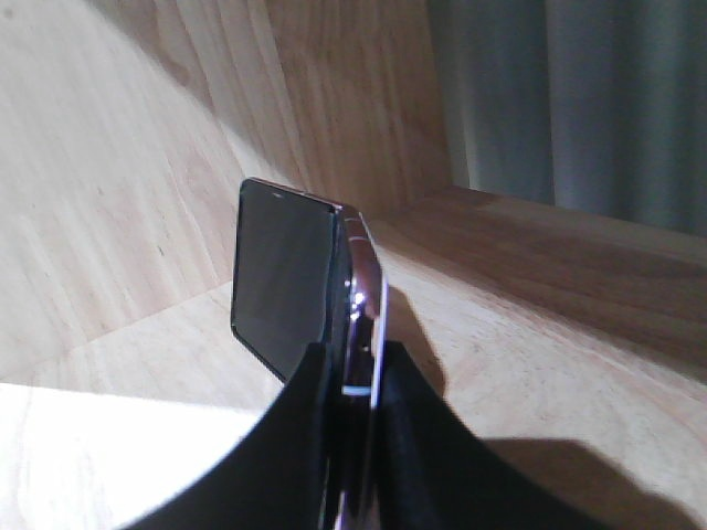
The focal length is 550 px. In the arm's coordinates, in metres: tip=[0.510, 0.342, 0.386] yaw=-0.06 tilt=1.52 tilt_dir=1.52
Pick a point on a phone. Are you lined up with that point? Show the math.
Phone: pixel (289, 276)
Spot straight below the gripper: (355, 384)
Error right in the image ≈ -0.027 m
Error up in the image ≈ 0.086 m
Image right, in the arm's axes = (cos(yaw), sin(yaw)) = (cos(-0.06), sin(-0.06)) = (0.998, -0.060)
Image up, in the arm's axes = (-sin(yaw), cos(yaw)) = (0.060, 0.998)
Move = error right · image right + error up · image up = -0.027 · (0.998, -0.060) + 0.086 · (0.060, 0.998) = (-0.022, 0.087) m
New position = tip + move = (0.510, 0.342) + (-0.022, 0.087) = (0.488, 0.429) m
Distance to move = √((-0.022)² + 0.087²) = 0.090 m
Lined up (within 0.02 m)? 0.090 ≥ 0.02, so no
